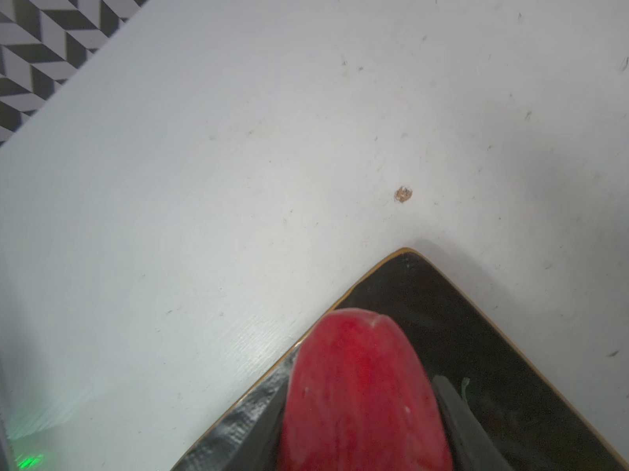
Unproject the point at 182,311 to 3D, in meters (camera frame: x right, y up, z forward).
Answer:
(-0.093, -0.052, 0.202)

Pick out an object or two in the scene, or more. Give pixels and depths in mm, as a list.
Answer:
- held strawberry (357, 379): 69 mm

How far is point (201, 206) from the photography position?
221mm

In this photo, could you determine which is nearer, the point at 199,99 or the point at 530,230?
the point at 530,230

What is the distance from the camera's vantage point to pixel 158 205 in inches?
9.23

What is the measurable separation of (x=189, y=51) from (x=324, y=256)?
23.3 centimetres

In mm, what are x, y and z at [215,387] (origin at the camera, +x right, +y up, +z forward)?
(-63, -94, 181)

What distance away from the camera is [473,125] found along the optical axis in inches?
6.63

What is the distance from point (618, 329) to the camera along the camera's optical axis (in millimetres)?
118

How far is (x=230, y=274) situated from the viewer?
0.198m

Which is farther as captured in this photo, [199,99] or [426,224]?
[199,99]

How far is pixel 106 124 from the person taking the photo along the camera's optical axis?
27.9 centimetres

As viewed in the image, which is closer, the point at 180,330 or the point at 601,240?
the point at 601,240

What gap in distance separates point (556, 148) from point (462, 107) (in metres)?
0.063

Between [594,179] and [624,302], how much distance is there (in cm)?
6.8

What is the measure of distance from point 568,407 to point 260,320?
174 millimetres

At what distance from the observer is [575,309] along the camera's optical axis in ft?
0.415

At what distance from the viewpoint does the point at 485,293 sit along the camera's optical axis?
0.143 metres
